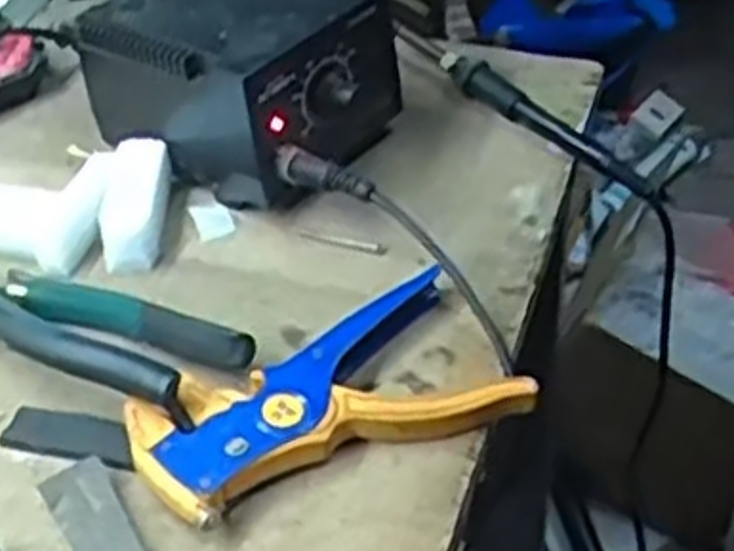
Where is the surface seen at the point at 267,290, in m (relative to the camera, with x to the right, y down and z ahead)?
(-0.049, 0.008, 0.583)

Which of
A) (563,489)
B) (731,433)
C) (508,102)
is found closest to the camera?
(508,102)

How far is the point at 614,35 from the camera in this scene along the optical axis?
203.7 cm

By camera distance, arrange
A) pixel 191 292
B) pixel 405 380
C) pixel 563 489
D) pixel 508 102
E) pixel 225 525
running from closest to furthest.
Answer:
1. pixel 225 525
2. pixel 405 380
3. pixel 191 292
4. pixel 508 102
5. pixel 563 489

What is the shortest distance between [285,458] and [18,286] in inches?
6.90

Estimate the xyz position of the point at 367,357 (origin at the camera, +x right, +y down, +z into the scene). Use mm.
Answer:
(0, 39, 562)

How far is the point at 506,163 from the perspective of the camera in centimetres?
66.0

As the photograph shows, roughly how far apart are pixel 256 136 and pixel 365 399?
0.528 feet

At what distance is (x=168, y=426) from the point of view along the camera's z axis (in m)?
0.494

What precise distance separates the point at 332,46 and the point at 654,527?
0.853 meters

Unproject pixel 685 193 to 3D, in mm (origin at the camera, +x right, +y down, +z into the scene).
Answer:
(489, -126, 1805)

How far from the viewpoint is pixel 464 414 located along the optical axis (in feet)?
1.646

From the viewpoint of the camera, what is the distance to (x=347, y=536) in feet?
1.566

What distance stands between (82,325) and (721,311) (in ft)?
3.011

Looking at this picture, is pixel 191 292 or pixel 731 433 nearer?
pixel 191 292

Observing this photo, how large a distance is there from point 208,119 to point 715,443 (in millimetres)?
761

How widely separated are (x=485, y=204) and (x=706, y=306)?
75.7 centimetres

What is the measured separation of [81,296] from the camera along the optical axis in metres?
0.567

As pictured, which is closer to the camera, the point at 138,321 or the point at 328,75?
the point at 138,321

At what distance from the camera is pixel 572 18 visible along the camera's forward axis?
189.5 centimetres

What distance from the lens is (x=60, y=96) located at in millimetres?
739

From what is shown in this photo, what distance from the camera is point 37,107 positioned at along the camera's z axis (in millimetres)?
718

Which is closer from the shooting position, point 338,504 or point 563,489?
point 338,504
